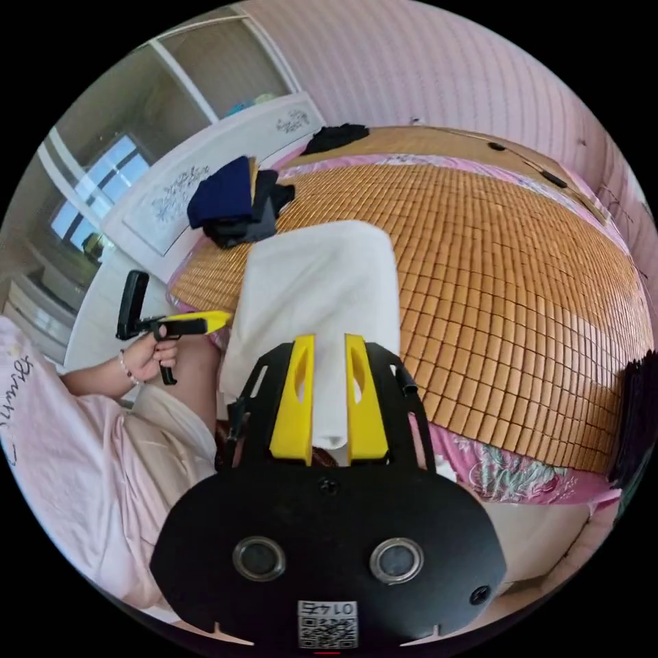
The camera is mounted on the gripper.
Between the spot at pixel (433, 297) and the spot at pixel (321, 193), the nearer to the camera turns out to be the spot at pixel (433, 297).
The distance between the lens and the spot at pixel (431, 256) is 31.7 centimetres.
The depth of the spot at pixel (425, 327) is 26.9 centimetres.
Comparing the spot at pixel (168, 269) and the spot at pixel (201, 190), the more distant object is the spot at pixel (168, 269).
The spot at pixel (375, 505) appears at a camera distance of 3.8 centimetres.
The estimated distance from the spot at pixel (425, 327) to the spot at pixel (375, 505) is 27.2 centimetres.
